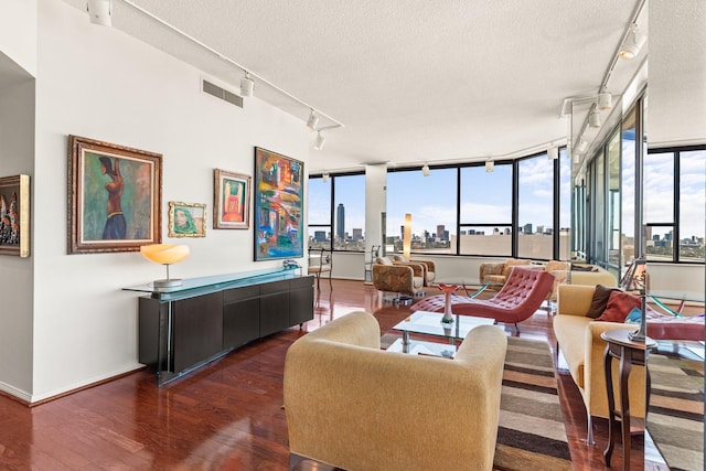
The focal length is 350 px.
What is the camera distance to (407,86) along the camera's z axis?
4.07 m

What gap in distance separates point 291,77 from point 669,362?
3.85m

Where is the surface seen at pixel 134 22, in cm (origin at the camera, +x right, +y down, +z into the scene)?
(-180, -175, 290)

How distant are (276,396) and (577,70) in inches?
166

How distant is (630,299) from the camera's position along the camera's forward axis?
3.01 meters

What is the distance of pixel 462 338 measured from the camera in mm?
3105

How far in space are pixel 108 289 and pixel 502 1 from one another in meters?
3.85

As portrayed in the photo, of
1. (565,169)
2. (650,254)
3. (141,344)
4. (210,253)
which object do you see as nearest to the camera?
(650,254)

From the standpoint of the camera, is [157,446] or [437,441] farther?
[157,446]

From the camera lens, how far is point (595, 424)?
7.77 ft

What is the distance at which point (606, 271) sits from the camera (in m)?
3.97

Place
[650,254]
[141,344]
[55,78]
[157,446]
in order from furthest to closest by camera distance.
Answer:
[141,344] > [55,78] > [157,446] > [650,254]

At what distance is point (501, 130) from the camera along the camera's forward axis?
19.0 feet

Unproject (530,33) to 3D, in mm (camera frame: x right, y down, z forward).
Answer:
(1494, -1704, 2973)

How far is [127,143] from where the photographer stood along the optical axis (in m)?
3.09

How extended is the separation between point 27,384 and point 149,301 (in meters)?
0.94

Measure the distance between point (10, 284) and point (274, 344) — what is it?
7.69ft

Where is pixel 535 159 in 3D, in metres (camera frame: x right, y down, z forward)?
(3.89, -1.62, 7.50)

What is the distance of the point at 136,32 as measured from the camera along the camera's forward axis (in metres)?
3.04

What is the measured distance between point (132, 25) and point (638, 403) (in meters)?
4.51

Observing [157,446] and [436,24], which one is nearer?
[157,446]

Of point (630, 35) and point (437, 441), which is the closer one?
point (437, 441)

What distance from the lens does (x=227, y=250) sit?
4105 millimetres
